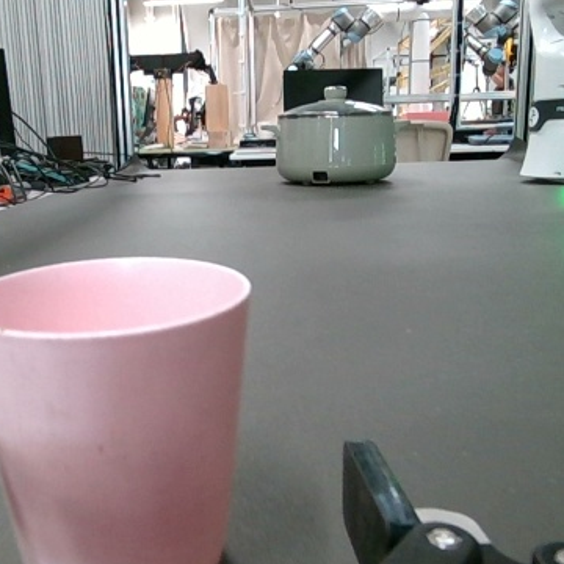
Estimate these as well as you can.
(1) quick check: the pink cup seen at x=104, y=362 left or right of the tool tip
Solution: Left
